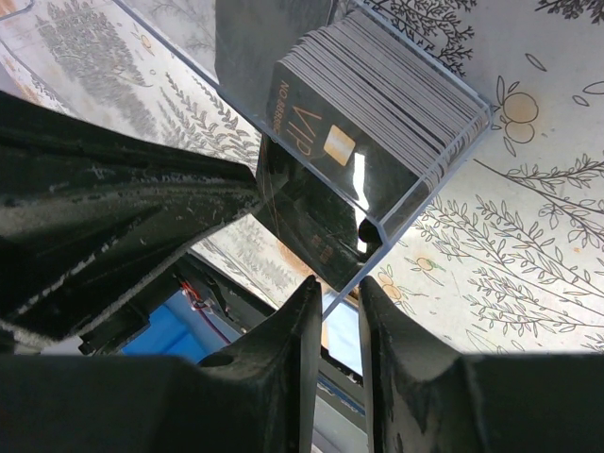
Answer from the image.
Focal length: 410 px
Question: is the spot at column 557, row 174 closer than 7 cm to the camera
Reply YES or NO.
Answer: NO

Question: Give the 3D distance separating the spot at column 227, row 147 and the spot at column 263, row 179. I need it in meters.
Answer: 0.105

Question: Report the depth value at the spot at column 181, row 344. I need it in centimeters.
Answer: 83.3

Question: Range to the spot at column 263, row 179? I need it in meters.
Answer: 0.159

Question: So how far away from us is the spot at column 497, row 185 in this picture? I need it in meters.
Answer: 0.136

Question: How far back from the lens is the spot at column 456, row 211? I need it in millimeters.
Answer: 157

